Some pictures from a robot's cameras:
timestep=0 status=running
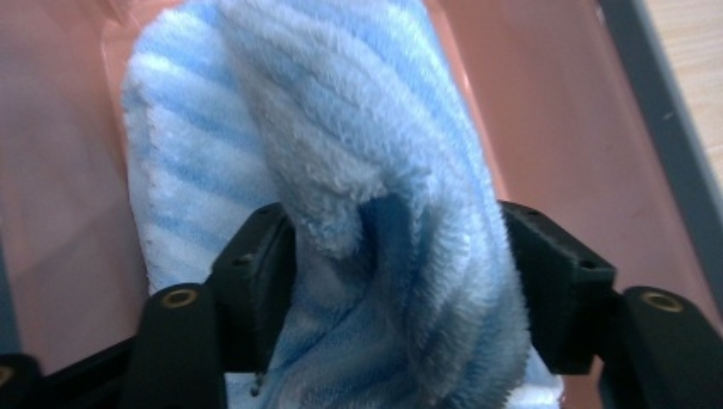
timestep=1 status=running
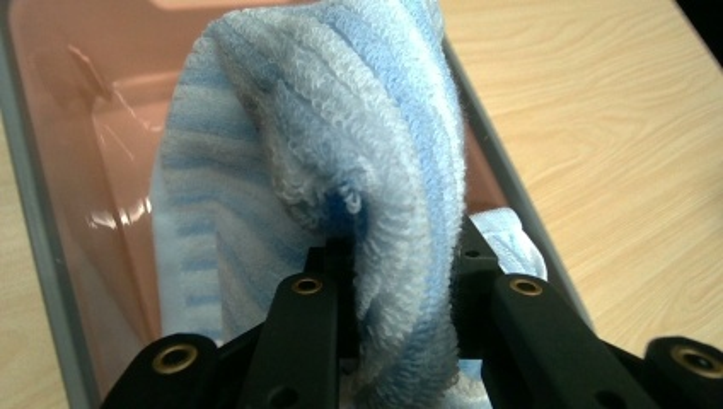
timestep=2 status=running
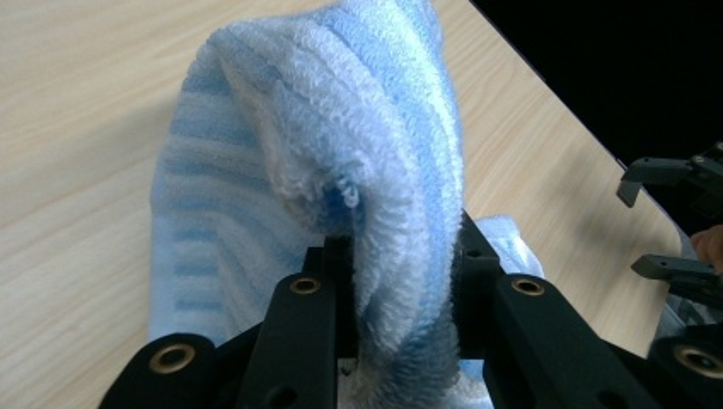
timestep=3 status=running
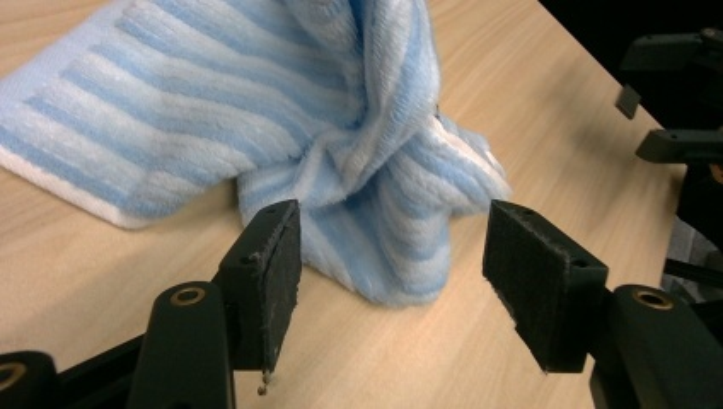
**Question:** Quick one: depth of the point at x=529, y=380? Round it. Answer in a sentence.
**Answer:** The picture puts the point at x=529, y=380 at a depth of 0.19 m.

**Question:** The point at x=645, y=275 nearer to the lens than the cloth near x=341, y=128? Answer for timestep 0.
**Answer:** No

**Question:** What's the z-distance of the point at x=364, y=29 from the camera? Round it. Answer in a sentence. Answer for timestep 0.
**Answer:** The point at x=364, y=29 is at a depth of 0.08 m.

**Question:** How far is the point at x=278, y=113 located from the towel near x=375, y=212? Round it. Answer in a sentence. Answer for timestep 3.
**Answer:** Taking depth into account, the point at x=278, y=113 and the towel near x=375, y=212 are 0.06 m apart.

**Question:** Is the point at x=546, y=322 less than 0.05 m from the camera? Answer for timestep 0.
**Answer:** No

